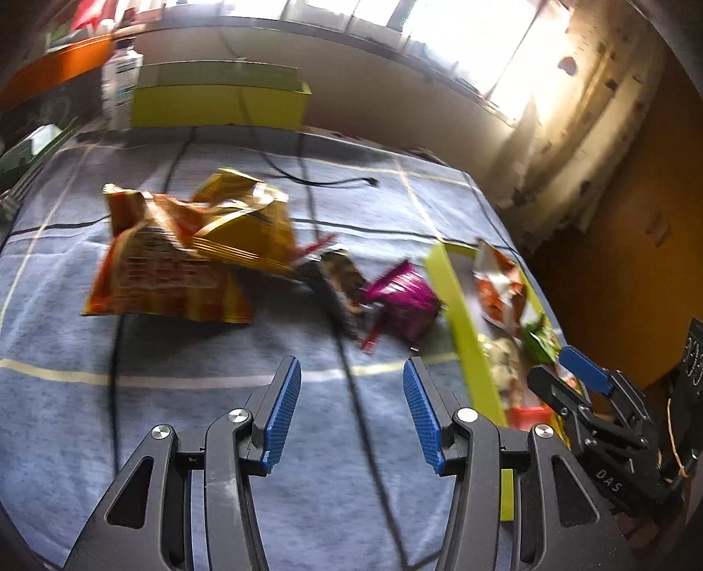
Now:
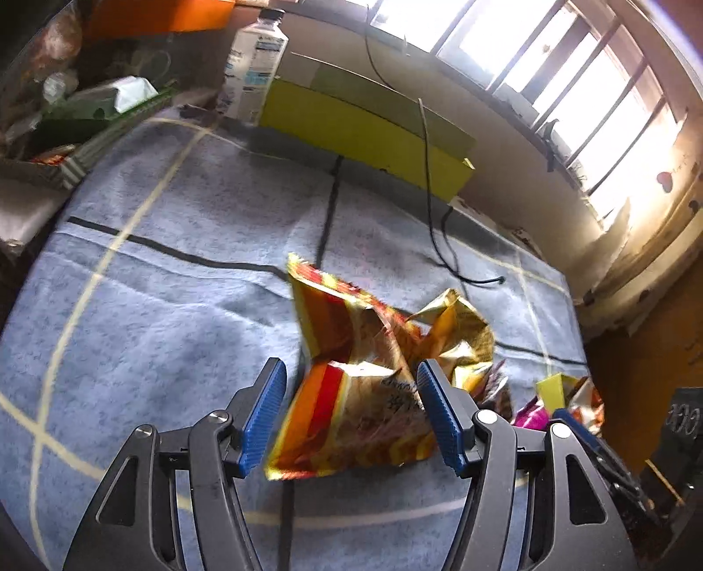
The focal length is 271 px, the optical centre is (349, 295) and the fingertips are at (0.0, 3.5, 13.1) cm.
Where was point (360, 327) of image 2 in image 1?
[136, 206]
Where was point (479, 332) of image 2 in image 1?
[248, 191]
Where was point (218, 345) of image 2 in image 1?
[85, 264]
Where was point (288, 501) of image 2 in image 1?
[114, 361]
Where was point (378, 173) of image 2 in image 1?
[225, 128]
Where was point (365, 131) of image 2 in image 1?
[204, 100]
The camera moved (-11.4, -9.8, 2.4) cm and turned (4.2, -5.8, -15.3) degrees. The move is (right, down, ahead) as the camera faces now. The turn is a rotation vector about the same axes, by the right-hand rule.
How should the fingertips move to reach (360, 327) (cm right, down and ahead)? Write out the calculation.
Same point in image 1: (136, 206)
Lens distortion: too large to triangulate
Depth ~ 12.2 cm
Right of the camera = (x - centre x) * depth / focal length = (360 - 349) * 12.2 / 271 = 0.5 cm
Down from the camera = (y - centre y) * depth / focal length = (327 - 295) * 12.2 / 271 = 1.4 cm
Offset = (right, down, depth) - fingertips = (0.5, 1.4, 12.2) - (0.0, 3.5, 13.1) = (0.5, -2.1, -0.9) cm
Between the fingers? no
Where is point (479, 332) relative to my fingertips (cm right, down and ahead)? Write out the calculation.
Same point in image 1: (248, 191)
Lens distortion: too large to triangulate
Depth ~ 15.5 cm
Right of the camera ~ 8.1 cm
Down from the camera ~ 2.3 cm
Offset = (right, down, depth) - fingertips = (8.1, 2.3, 15.5) - (0.0, 3.5, 13.1) = (8.1, -1.2, 2.4) cm
Between the fingers? no
